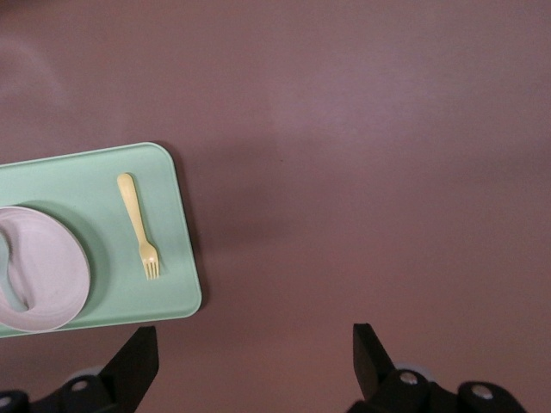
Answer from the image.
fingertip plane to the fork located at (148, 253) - 32.5 centimeters
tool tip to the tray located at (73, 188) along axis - 32.2 centimeters
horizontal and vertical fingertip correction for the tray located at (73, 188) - 27.9 centimeters left; 5.1 centimeters up
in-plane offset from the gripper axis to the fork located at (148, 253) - 17.7 centimeters left; 4.5 centimeters down
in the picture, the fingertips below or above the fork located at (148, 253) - below
